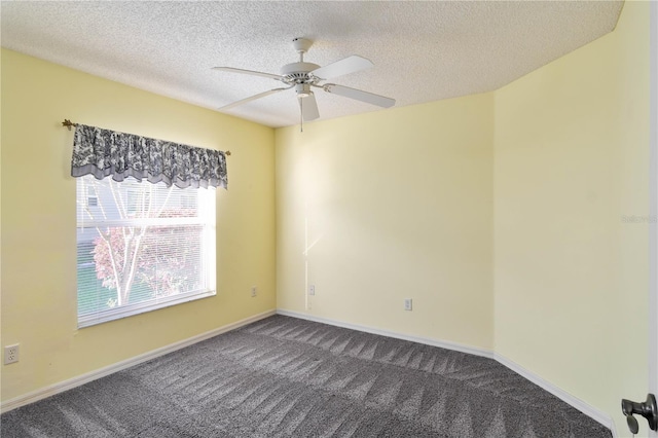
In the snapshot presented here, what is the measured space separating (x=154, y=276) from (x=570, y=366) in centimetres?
371

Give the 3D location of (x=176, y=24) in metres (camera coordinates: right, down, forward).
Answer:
(-0.95, -1.21, 1.94)

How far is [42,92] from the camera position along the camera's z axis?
2391 mm

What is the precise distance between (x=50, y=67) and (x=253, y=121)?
6.76 ft

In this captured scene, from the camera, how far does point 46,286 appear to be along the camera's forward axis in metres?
2.41

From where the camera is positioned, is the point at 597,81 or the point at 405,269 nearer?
the point at 597,81

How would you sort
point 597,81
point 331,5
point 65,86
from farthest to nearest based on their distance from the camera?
point 65,86
point 597,81
point 331,5

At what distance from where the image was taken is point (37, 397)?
7.68 ft

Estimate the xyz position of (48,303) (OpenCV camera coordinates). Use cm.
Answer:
(-218, 66, 242)

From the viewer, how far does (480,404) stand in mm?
2289

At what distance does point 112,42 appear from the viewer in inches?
84.5

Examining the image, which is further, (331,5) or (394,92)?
(394,92)

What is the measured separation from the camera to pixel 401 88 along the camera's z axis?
9.73 feet

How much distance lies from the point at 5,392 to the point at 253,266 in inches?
95.1

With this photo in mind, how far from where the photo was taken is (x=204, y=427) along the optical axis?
207 cm

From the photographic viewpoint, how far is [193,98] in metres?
3.22

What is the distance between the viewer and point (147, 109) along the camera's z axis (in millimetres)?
3039

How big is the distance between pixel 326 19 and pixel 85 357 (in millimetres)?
3207

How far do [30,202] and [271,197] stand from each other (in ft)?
8.40

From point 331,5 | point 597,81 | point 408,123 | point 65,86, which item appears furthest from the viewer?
point 408,123

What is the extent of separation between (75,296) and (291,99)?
2635mm

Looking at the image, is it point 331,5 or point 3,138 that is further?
point 3,138

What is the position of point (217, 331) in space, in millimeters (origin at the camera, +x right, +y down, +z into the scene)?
(-1315, 1327, 3666)
